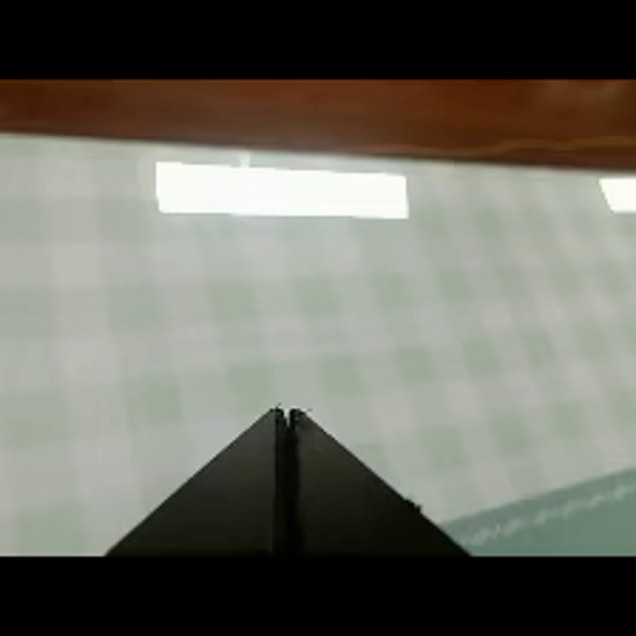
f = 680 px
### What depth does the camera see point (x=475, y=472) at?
0.560 m

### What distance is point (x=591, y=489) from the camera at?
0.605 m

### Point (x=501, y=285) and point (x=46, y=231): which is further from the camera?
point (x=501, y=285)

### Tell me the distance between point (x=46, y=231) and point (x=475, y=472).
0.384 m

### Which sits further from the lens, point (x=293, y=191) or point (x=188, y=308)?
point (x=293, y=191)

